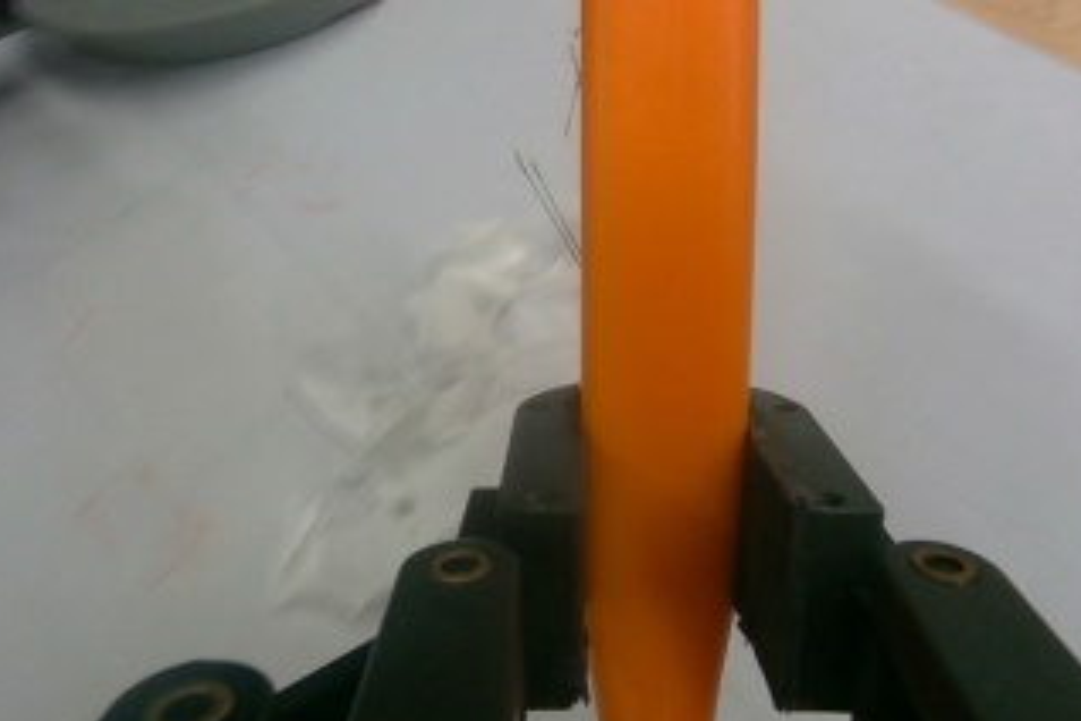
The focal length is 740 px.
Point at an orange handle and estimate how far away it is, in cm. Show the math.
Position in the image: (664, 341)
Edge pixels: (582, 408), (746, 408)
Apparent size = 746 - 582 = 164 px
True size ~ 2.0 cm
Distance from the camera = focal length * true size / apparent size = 740 * 2.0 / 164 = 9.0 cm
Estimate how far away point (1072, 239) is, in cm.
27.8
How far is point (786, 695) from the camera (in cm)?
7.9
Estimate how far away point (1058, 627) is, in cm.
21.5
